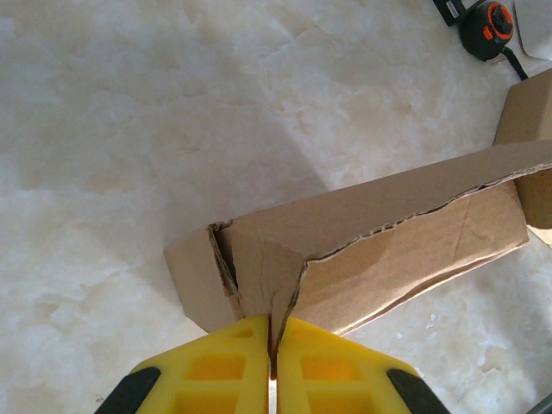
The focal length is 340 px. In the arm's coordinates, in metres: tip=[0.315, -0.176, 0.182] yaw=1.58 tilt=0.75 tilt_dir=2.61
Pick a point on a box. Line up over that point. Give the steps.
Box: pixel (526, 120)
Going straight down, the gripper lands at: (180, 295)
Error right in the image ≈ 0.376 m
Error up in the image ≈ 0.185 m
Image right, in the arm's axes = (cos(yaw), sin(yaw)) = (cos(1.58), sin(1.58)) = (-0.009, 1.000)
Image up, in the arm's axes = (-sin(yaw), cos(yaw)) = (-1.000, -0.009)
Move = error right × image right + error up × image up = 0.376 × (-0.009, 1.000) + 0.185 × (-1.000, -0.009) = (-0.188, 0.374) m
Goal = tip + move = (0.315, -0.176) + (-0.188, 0.374) = (0.127, 0.198) m
Distance to move = √((-0.188)² + 0.374²) = 0.419 m
Already lined up (within 0.02 m)? 0.419 ≥ 0.02, so no
